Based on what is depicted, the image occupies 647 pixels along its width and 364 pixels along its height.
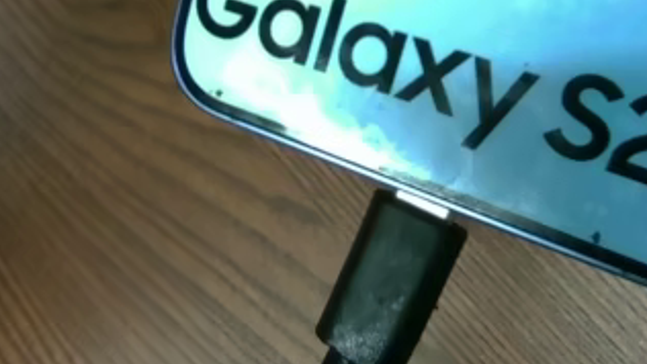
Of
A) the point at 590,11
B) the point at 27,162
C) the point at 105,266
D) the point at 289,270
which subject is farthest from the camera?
the point at 27,162

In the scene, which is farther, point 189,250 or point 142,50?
point 142,50

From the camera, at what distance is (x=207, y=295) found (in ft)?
0.913

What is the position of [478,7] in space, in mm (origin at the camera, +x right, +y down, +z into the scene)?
(17, -19, 70)

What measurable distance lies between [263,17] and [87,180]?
0.806 feet

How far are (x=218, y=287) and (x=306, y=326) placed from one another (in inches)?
1.62

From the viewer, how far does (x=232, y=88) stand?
3.26 inches

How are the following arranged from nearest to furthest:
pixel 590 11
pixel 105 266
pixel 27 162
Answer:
pixel 590 11 < pixel 105 266 < pixel 27 162

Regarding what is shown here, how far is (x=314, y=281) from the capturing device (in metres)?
0.267

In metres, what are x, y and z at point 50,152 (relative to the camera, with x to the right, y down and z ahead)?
(-0.127, -0.014, 0.311)

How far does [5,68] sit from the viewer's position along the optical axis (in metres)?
0.326

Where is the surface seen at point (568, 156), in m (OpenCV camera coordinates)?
(0.026, -0.003, 0.069)

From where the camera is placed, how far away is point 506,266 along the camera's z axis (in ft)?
0.814

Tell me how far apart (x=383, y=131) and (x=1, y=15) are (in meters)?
0.316

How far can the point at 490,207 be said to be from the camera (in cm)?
7.3

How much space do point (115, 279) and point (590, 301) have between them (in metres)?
0.194

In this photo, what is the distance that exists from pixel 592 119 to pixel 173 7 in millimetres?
268

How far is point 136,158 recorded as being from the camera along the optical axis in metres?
0.298

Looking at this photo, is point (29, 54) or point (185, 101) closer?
point (185, 101)

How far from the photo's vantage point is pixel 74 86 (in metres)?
0.313

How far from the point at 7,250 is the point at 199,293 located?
0.325ft

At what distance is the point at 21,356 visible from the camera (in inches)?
11.70

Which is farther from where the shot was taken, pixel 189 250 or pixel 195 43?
pixel 189 250
